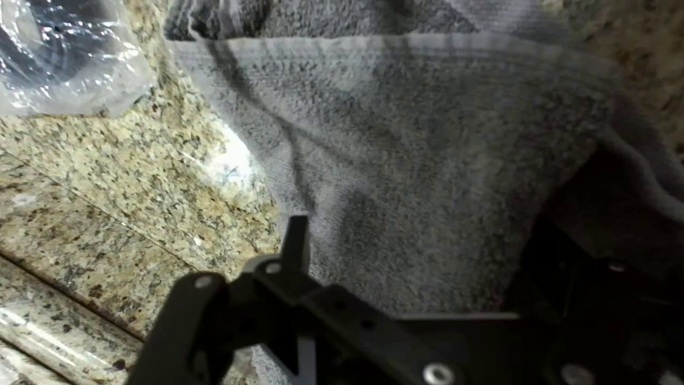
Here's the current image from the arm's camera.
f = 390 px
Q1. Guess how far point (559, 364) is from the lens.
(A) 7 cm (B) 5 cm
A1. (A) 7 cm

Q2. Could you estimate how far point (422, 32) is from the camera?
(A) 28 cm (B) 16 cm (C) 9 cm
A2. (B) 16 cm

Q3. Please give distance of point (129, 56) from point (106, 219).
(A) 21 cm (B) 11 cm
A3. (A) 21 cm

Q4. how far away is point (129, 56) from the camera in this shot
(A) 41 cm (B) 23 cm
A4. (B) 23 cm

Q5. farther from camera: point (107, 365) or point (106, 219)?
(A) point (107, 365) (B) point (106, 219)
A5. (B) point (106, 219)

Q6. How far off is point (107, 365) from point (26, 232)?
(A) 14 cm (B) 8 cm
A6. (A) 14 cm

